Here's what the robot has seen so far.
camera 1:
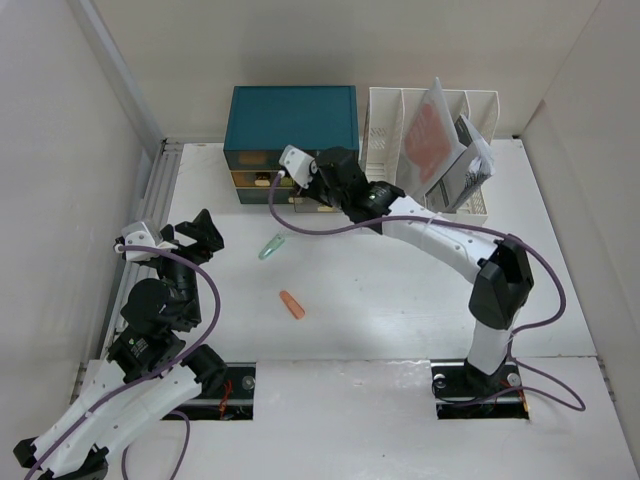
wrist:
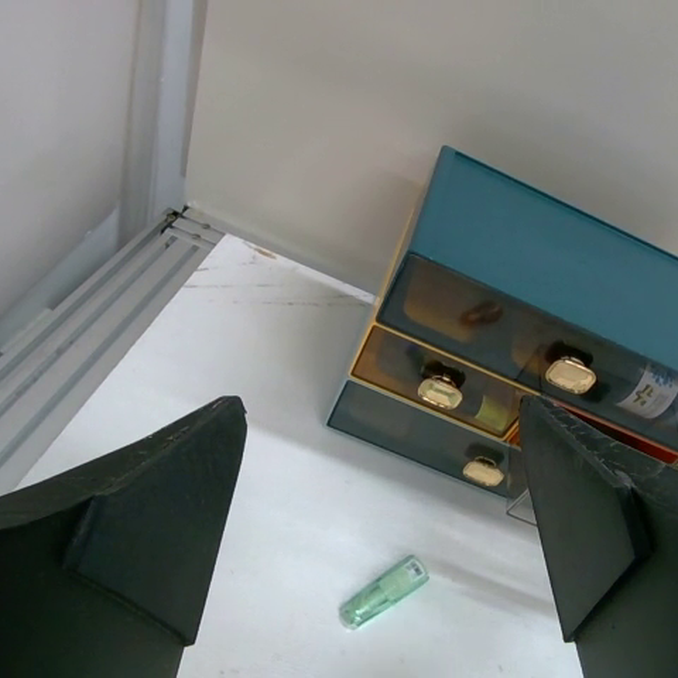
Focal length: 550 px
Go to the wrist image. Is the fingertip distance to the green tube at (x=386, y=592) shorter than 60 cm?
yep
